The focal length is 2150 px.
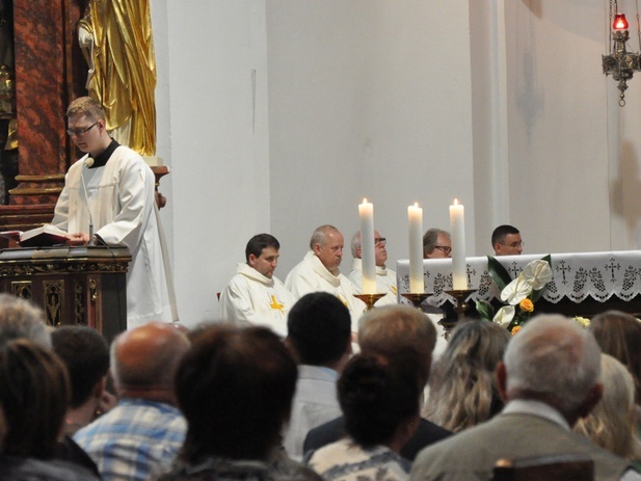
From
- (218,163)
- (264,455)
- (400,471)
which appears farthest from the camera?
(218,163)

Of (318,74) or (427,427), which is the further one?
(318,74)

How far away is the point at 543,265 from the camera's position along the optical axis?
10.6m

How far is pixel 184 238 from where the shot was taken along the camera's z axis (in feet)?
60.9

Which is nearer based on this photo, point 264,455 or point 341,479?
point 264,455

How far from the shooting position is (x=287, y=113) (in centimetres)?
2143

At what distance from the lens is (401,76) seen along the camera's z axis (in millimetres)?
21025

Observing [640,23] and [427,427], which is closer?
[427,427]

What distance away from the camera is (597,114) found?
21653 mm

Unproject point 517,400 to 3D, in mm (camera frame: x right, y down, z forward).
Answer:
(451, 366, 4923)

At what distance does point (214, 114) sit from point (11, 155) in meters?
4.15

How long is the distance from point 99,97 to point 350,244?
18.4 feet

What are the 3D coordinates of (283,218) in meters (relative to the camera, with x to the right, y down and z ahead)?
(-0.37, -0.22, 21.33)

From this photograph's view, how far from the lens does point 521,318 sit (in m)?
10.6

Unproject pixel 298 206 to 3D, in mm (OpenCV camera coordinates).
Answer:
(-215, -338, 21264)

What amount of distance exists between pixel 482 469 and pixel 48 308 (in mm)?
6699

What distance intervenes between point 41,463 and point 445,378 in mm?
2318

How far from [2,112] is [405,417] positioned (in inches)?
437

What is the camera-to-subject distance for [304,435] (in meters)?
6.81

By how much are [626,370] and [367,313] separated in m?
1.42

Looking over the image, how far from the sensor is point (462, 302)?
8.77m

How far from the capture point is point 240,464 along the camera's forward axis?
13.3 ft

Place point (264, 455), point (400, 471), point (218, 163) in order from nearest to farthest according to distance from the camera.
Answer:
point (264, 455)
point (400, 471)
point (218, 163)
